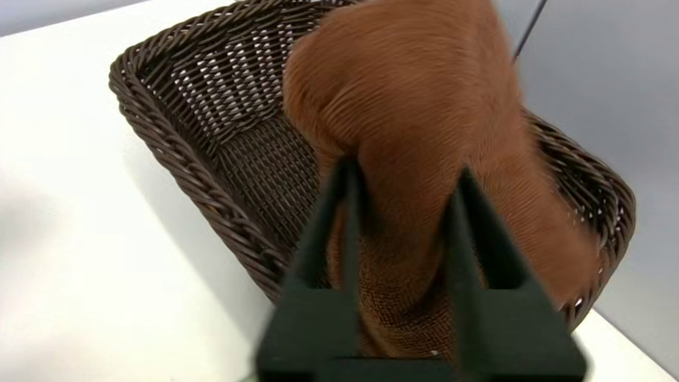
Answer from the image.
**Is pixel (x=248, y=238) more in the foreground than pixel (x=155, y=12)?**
Yes

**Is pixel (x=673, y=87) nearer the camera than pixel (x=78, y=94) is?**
Yes

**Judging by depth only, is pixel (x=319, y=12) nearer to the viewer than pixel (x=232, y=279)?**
No

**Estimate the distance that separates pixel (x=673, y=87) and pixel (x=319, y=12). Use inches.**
10 inches

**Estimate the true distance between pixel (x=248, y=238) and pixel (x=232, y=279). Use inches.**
4 inches

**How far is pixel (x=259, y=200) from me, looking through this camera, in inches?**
12 inches

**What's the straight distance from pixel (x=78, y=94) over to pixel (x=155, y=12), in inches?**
6 inches

